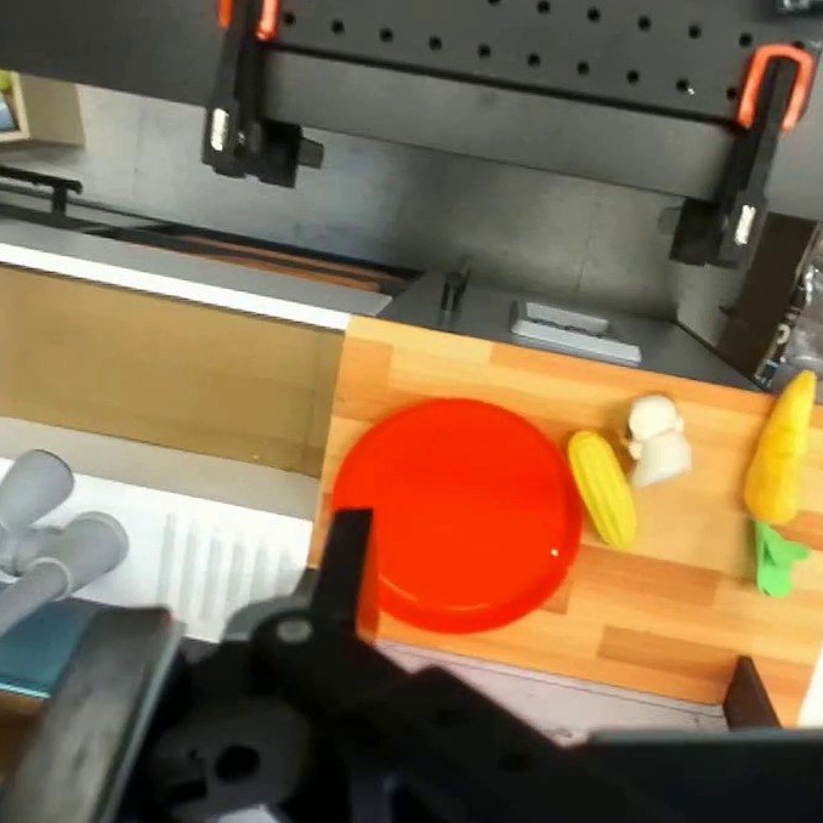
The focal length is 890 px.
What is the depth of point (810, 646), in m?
0.668
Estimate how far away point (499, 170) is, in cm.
119.0
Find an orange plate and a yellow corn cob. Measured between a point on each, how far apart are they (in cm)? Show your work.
Orange plate: at (457, 471), depth ≈ 65.4 cm
Yellow corn cob: at (592, 459), depth ≈ 62.5 cm
Difference across the image ≈ 9.6 cm
Depth difference = 65.4 - 62.5 = 2.9 cm
Straight-line distance = √(difference across the image² + depth difference²) = √(9.6² + 2.9²) = 10.0 cm
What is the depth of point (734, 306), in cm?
119.9
